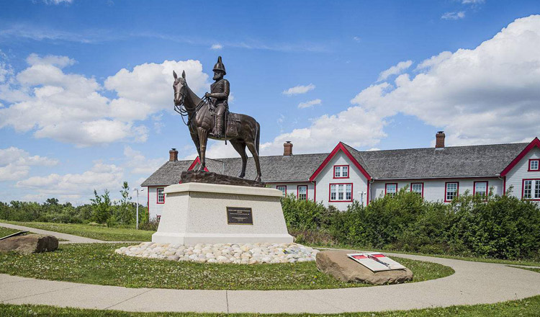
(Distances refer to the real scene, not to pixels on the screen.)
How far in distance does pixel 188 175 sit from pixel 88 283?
248 inches

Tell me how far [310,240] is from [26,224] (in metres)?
18.4

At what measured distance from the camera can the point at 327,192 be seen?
3741 cm

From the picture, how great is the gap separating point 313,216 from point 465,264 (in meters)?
14.6

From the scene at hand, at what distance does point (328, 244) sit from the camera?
21.9 m

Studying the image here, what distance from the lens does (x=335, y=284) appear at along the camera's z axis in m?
8.41

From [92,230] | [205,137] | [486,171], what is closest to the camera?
[205,137]

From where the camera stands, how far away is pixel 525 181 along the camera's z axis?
3183 centimetres

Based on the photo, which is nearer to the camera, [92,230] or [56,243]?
[56,243]

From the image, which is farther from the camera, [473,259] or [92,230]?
[92,230]

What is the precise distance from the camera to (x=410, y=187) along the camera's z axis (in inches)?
1405

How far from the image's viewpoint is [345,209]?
35.8m

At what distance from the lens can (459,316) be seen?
618cm

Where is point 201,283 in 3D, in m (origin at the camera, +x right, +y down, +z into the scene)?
(-1.37, 2.48, 8.00)

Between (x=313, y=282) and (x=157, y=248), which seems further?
(x=157, y=248)

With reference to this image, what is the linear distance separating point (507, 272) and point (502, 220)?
27.6 ft

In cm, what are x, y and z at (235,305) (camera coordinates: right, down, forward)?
(-54, 231, 635)

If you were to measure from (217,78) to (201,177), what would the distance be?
3.87 metres

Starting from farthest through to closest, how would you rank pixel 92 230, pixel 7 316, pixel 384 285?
pixel 92 230, pixel 384 285, pixel 7 316

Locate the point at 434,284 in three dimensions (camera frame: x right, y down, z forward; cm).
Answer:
(355, 273, 867)

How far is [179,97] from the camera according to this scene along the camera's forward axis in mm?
13352

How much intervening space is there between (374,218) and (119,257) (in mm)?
14967

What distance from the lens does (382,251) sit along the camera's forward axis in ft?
64.1
